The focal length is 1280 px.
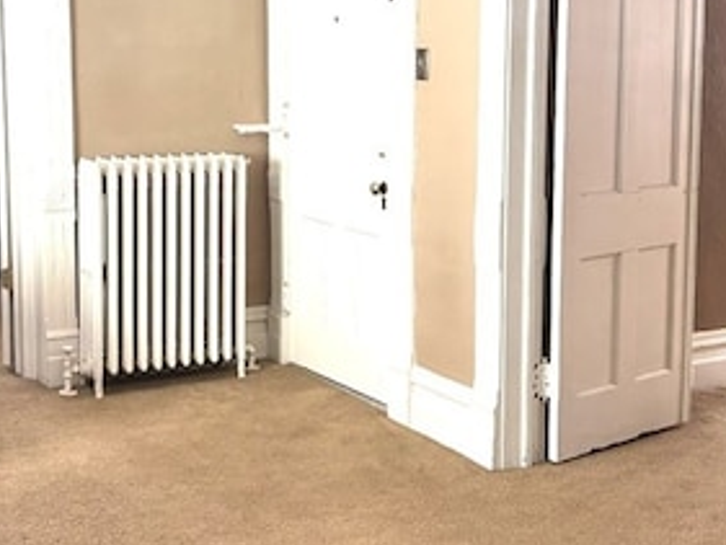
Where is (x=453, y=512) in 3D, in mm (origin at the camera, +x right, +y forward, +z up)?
(257, 3766, -691)

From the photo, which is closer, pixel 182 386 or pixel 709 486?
pixel 709 486

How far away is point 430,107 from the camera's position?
4.37 m

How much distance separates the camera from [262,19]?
207 inches

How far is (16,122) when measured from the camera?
4873mm

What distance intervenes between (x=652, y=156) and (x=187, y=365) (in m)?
1.99

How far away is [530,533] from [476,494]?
0.33 m

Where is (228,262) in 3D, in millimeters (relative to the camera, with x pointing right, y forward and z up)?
(-537, 5071, 42)

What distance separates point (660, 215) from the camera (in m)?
4.40

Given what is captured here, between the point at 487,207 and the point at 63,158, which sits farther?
the point at 63,158

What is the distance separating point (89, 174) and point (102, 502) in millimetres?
1470

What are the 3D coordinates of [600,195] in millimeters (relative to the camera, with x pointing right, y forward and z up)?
(767, 4200, 254)

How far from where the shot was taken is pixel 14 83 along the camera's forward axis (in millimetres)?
4851

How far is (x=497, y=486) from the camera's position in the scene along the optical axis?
400 centimetres

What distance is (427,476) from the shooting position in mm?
4068

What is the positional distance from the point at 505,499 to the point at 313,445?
2.44 feet

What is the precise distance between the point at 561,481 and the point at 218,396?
1.46 metres

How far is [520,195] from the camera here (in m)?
4.09

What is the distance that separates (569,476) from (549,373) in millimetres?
332

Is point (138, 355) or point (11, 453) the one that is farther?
point (138, 355)

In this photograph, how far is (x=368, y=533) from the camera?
11.8ft
